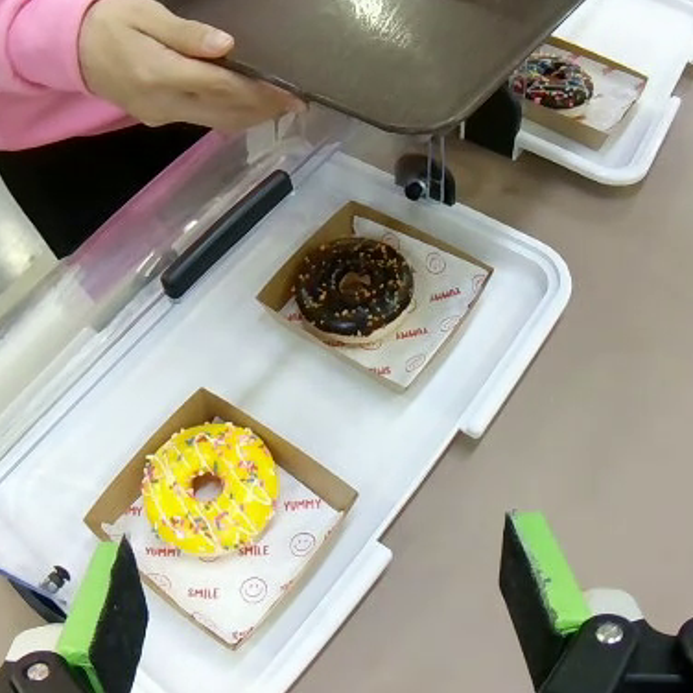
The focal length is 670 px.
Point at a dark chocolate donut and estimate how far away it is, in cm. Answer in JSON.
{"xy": [352, 282], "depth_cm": 52.4}
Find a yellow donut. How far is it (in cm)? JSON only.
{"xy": [225, 452], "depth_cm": 44.5}
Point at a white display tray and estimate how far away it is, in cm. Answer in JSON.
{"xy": [378, 437], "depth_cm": 47.2}
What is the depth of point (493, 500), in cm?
44.5
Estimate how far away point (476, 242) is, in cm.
54.3
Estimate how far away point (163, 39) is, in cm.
37.2
